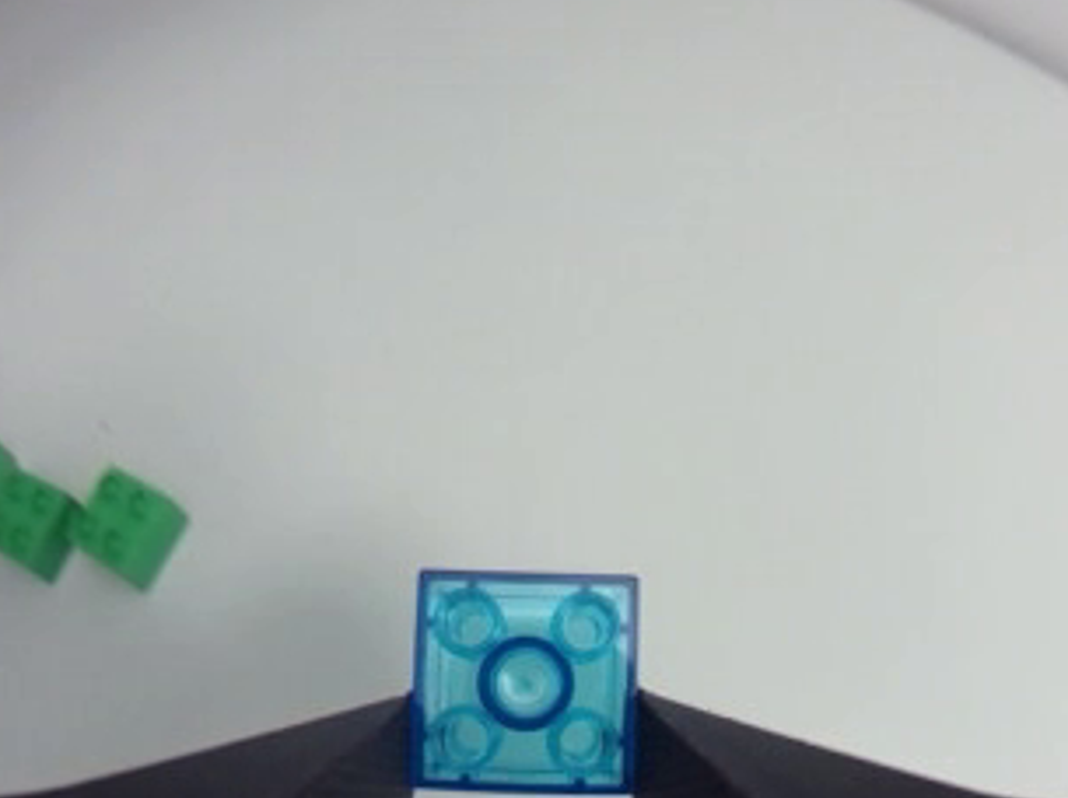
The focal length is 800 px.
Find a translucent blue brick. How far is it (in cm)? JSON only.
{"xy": [519, 726], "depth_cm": 10.6}
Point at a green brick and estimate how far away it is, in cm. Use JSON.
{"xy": [131, 523], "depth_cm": 24.4}
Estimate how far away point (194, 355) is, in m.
0.297
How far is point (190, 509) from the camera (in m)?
0.268
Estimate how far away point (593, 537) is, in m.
0.256
